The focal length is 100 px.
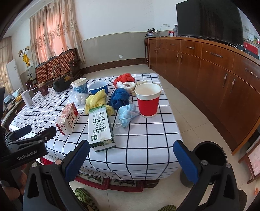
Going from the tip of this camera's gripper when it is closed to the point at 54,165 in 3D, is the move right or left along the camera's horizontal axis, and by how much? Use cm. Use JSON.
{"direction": "left", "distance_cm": 6.4}

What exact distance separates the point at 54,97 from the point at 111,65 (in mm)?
2340

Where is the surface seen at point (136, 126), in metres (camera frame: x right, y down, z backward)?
(0.017, 0.039, -0.265)

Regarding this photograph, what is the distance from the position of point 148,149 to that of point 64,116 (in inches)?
9.89

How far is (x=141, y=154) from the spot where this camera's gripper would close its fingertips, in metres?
0.092

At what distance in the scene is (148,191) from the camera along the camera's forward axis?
450 mm

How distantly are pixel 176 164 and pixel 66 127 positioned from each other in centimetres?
30.5

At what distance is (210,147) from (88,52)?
298.8 cm

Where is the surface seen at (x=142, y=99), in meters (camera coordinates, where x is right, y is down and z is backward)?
(0.030, -0.032, -0.242)

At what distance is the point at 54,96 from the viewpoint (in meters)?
0.524

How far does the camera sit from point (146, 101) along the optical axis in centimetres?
24.5

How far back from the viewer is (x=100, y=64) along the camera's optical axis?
2.441 metres

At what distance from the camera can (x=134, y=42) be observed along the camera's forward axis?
221.1 centimetres

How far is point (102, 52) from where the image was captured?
2.244 meters

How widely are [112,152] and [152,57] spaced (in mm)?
2192

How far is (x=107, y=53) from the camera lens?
2.303 meters

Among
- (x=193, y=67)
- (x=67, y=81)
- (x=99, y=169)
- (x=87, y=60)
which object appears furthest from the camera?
(x=87, y=60)

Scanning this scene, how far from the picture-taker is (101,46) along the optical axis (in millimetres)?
2148

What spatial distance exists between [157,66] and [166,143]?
75.91 inches

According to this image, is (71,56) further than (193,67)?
Yes

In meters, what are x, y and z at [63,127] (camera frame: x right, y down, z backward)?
(-0.190, 0.042, -0.237)

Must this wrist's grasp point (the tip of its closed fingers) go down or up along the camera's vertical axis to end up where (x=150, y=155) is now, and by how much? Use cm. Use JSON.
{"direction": "down", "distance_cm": 5.6}

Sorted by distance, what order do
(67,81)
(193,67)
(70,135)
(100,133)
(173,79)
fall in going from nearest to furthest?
(100,133), (70,135), (67,81), (193,67), (173,79)

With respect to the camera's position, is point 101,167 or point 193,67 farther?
point 193,67

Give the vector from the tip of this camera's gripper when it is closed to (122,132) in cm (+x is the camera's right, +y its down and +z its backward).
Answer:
(-2.2, 1.6, -12.5)

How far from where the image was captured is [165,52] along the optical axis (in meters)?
1.347
